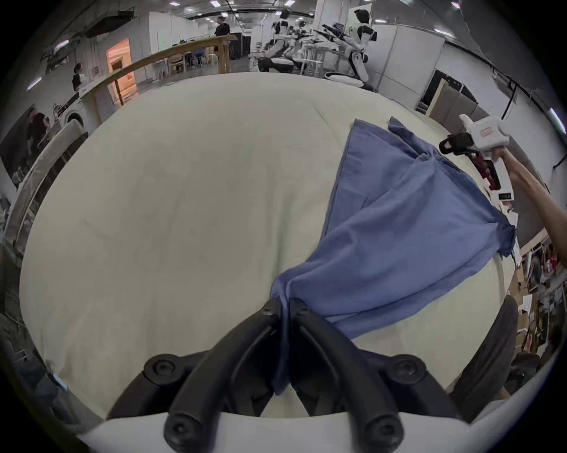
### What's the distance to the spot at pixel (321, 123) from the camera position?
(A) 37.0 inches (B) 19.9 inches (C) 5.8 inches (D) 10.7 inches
D

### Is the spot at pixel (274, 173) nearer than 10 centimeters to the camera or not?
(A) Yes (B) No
B

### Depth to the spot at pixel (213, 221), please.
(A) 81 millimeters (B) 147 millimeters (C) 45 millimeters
B

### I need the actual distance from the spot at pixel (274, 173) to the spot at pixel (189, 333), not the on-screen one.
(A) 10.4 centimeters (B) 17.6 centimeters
B

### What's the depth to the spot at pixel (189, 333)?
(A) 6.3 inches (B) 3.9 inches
B

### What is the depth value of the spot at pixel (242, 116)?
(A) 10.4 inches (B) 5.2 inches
A

